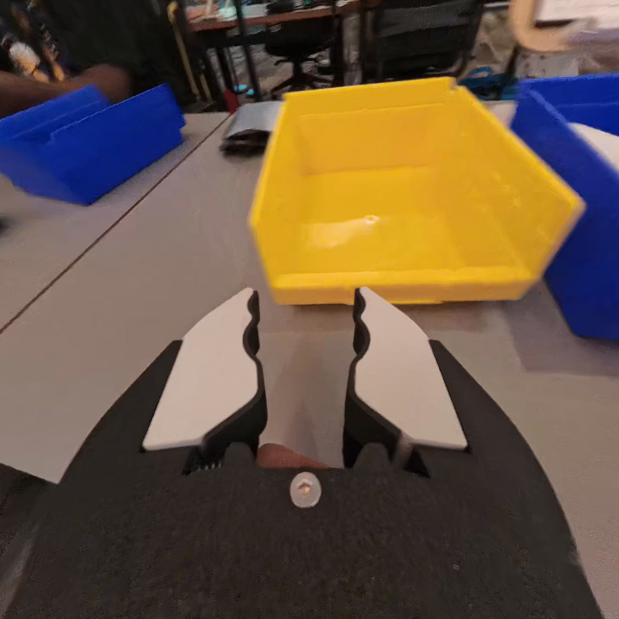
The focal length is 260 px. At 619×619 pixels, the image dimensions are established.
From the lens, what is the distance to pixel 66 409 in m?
0.222

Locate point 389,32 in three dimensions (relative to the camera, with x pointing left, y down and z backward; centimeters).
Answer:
(-39.1, -135.6, -127.2)

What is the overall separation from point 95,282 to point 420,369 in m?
0.380

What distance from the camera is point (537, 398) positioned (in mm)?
192

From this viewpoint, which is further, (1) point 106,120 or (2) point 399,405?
(1) point 106,120

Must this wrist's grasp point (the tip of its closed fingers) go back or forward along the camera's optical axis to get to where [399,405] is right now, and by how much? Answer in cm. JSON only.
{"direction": "back", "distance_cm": 7.4}

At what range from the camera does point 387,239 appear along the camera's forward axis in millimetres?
308

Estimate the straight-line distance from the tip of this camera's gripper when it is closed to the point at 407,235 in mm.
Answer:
217

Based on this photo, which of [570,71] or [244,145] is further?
[570,71]

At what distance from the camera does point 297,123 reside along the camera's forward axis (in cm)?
36.6

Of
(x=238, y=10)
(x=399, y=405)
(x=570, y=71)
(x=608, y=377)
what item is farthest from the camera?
(x=570, y=71)

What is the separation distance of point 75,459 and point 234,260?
0.274 m

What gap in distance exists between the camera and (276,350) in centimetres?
23.5

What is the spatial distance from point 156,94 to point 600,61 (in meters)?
4.149

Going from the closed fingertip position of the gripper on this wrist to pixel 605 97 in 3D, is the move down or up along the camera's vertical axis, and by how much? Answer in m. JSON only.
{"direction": "up", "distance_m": 0.226}

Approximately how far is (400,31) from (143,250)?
171.5 centimetres

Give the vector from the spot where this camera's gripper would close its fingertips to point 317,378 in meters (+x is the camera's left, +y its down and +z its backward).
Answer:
(-0.008, 0.067, -0.074)

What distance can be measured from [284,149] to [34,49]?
0.995 metres

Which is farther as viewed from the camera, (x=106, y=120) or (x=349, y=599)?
(x=106, y=120)

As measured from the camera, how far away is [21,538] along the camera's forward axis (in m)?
0.710

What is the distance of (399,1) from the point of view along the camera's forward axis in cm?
119.5

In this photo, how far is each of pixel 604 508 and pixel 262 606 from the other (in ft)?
0.745

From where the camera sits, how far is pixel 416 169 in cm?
39.1

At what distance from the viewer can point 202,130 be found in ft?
2.005

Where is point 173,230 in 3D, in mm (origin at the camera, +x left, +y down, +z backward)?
(191, -110, -364)

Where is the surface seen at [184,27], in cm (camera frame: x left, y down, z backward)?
(42.5, -95.7, -88.3)

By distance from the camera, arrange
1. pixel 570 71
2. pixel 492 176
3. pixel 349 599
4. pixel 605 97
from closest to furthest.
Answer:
pixel 349 599 → pixel 492 176 → pixel 605 97 → pixel 570 71
